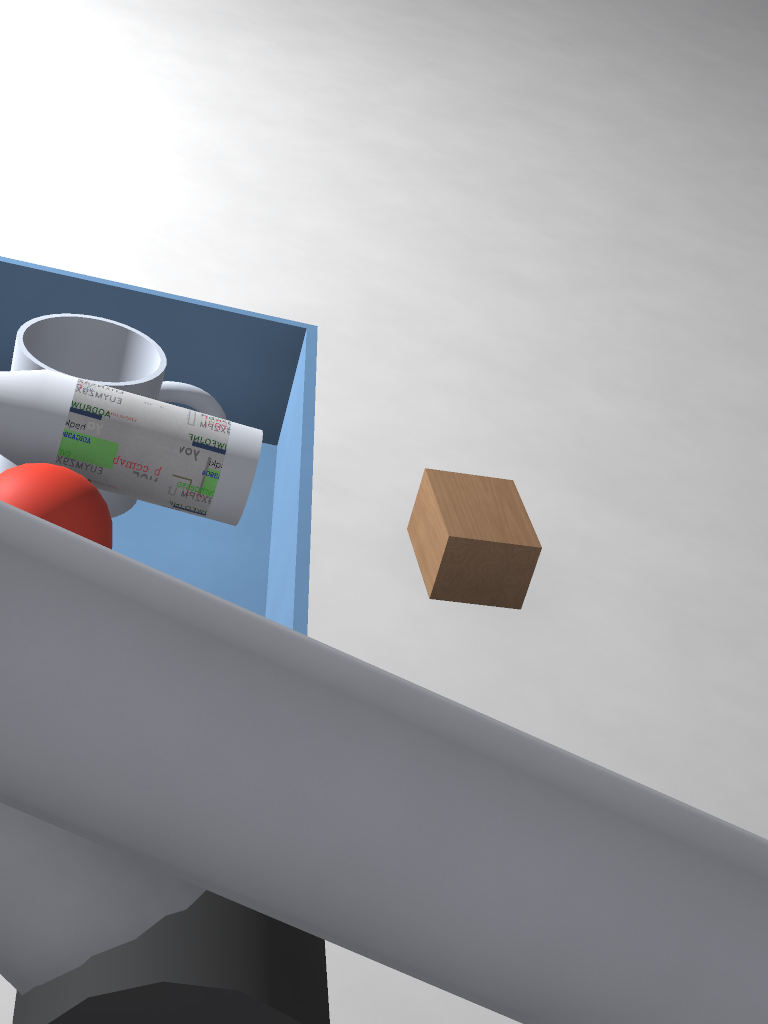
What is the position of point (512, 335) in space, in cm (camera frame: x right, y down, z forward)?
(8.5, -11.7, 122.7)

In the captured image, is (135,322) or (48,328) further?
(135,322)

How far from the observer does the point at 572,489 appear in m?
1.058

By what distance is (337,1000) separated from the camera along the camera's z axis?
668mm

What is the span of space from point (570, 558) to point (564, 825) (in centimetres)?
58.3

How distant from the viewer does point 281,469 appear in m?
0.947

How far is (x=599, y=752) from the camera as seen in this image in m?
0.842

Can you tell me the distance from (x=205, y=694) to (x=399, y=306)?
0.844 metres

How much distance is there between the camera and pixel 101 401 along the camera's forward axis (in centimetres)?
81.7

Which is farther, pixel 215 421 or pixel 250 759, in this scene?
pixel 215 421

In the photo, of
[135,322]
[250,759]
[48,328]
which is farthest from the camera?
[135,322]

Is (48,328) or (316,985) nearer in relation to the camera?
(316,985)

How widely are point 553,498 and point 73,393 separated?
328mm

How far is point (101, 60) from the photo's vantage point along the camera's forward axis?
150.1 cm

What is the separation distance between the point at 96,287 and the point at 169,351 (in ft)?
0.168

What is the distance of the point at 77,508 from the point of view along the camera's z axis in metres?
0.784

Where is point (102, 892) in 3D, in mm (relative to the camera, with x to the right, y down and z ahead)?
(-67, 90, 439)

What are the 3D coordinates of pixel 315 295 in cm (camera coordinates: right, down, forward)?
(-4.4, -14.1, 120.3)

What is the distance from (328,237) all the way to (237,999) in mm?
911

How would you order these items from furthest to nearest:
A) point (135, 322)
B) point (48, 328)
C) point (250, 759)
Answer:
1. point (135, 322)
2. point (48, 328)
3. point (250, 759)

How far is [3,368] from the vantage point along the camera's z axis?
0.983 metres

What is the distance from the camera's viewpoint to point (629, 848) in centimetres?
41.3

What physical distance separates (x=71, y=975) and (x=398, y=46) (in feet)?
4.659
